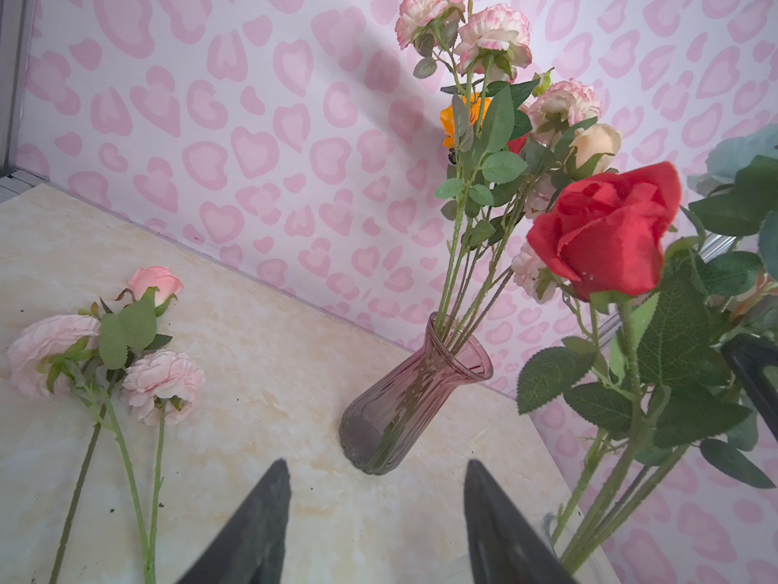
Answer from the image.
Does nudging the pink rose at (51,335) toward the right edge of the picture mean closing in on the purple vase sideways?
Yes
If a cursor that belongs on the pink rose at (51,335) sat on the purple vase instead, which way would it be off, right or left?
Right
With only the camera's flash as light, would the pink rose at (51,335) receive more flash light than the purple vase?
Yes
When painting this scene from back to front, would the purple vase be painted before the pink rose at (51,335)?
Yes
